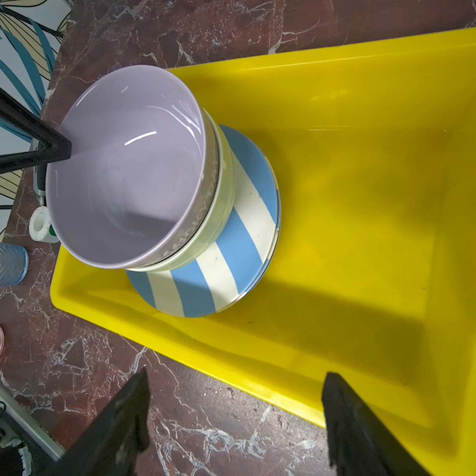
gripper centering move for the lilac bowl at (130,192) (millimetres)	99 to the left, then 1 up
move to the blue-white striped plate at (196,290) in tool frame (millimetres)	35 to the left, then 88 down, then 164 forward
